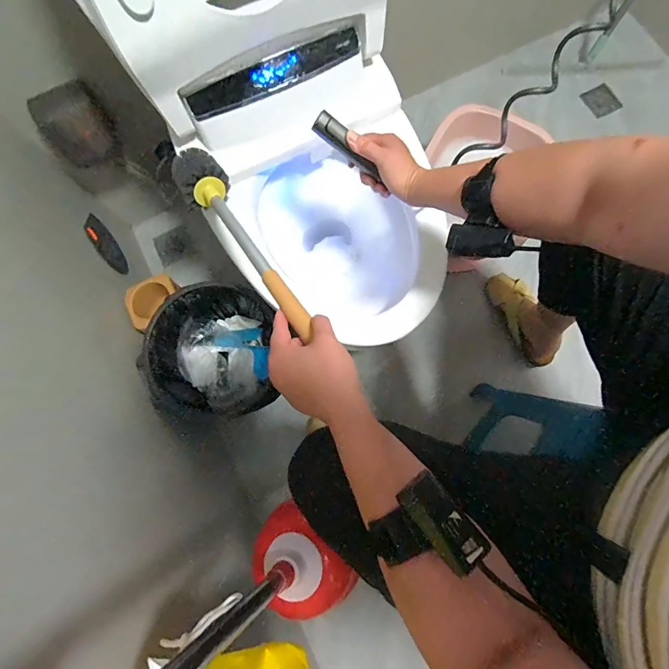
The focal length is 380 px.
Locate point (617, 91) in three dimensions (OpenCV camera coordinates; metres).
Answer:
(0.862, -0.740, 1.148)

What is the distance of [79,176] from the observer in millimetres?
793

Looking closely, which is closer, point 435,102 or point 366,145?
point 366,145

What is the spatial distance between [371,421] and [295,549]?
25.2 cm

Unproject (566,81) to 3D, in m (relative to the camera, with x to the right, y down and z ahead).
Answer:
(0.714, -0.777, 1.159)

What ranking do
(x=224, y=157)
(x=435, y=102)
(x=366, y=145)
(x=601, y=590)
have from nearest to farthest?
(x=601, y=590) → (x=366, y=145) → (x=224, y=157) → (x=435, y=102)

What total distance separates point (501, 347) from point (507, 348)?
0.59 inches

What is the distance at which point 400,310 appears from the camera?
0.62m

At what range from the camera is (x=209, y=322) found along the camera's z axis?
774mm

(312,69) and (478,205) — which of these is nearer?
(478,205)

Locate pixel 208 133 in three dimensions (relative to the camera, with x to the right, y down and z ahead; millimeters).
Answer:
(-204, -326, 612)

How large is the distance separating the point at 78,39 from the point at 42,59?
2.78 inches

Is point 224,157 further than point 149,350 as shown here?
No

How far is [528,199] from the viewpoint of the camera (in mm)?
370

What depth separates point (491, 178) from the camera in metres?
0.41

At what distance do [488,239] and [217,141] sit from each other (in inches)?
18.41

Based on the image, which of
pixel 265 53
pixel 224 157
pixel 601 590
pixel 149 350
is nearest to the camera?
pixel 601 590

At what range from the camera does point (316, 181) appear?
0.81 meters

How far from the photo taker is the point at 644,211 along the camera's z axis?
0.938 ft

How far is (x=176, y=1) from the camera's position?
45.7 cm

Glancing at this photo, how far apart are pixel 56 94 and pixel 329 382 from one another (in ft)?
2.54

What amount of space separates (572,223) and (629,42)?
1.25m

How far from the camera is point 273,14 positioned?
1.745 feet
